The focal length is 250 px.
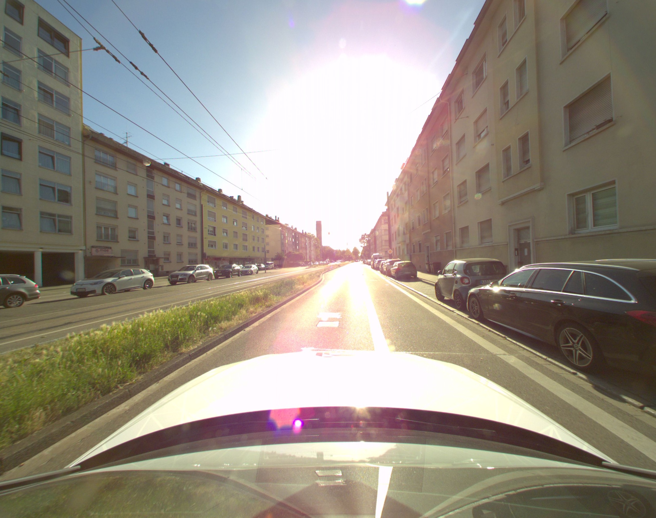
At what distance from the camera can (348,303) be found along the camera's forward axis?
8.83m

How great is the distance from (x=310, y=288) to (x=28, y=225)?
2533 cm

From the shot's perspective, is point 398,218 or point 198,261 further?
point 198,261

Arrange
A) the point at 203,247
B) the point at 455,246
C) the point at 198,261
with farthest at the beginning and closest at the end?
the point at 198,261 → the point at 203,247 → the point at 455,246

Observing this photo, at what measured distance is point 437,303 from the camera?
890cm

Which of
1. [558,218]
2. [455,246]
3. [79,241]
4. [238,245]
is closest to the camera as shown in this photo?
[558,218]

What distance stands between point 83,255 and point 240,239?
33.9 metres

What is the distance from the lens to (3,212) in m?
19.0

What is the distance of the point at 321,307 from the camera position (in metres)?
8.11

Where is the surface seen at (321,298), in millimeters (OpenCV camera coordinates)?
(-440, 1649, 9900)

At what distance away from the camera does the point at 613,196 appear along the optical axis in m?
7.23

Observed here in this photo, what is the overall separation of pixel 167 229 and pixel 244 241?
81.5 feet

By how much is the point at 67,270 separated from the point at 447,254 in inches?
1439

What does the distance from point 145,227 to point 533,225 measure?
3964 centimetres

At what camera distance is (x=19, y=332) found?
6249 mm

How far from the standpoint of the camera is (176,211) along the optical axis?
37853 mm

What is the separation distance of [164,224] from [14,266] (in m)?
14.4

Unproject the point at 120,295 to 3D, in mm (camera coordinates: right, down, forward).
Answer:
(-11726, 2054, 13559)

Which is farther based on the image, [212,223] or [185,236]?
[212,223]

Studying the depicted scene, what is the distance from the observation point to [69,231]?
2340cm

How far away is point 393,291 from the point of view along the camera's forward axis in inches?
486

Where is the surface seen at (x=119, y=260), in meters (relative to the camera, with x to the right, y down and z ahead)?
(-24.74, 0.30, 28.45)

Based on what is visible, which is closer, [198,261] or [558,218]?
[558,218]
